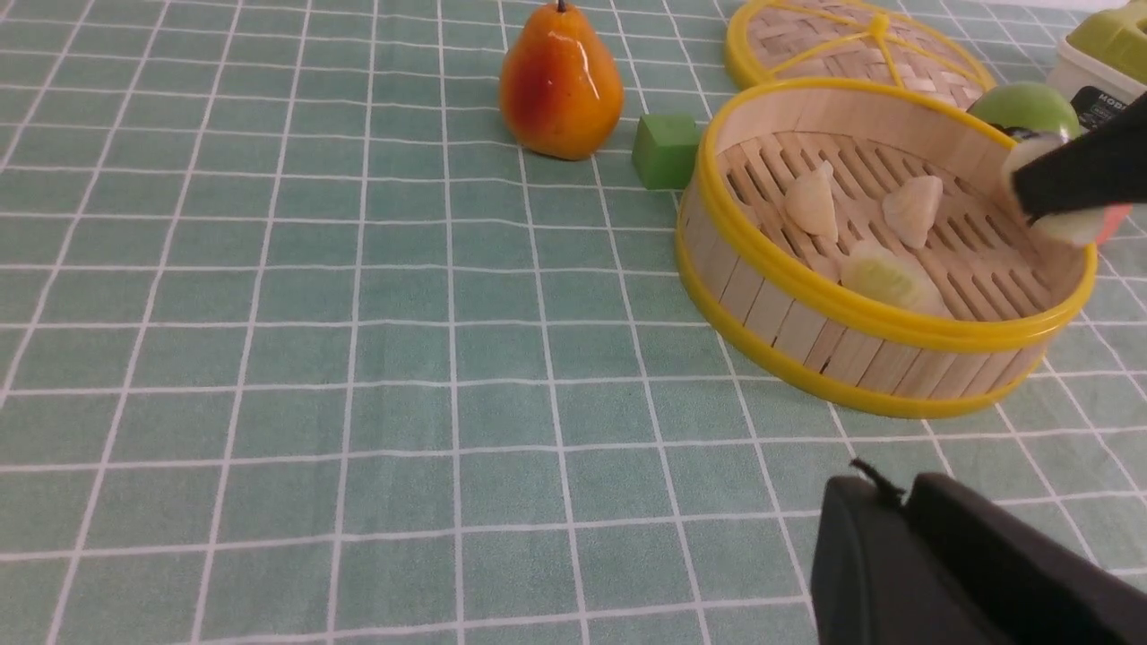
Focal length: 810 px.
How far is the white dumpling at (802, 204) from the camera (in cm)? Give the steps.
True size ≈ 2.7 cm
Edges: (785, 206), (833, 202)
Size in the image = √((833 − 785)² + (206 − 202)²) = 48 px
Depth = focal length × true size ÷ size in the image = 810 × 2.7 ÷ 48 = 45.6 cm
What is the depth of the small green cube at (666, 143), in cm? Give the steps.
True size ≈ 4.6 cm
Edges: (666, 115), (666, 188)
Size in the image = 188 − 115 = 73 px
Depth = focal length × true size ÷ size in the image = 810 × 4.6 ÷ 73 = 51.0 cm
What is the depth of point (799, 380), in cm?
41.4
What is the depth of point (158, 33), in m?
0.563
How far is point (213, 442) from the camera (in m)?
0.350
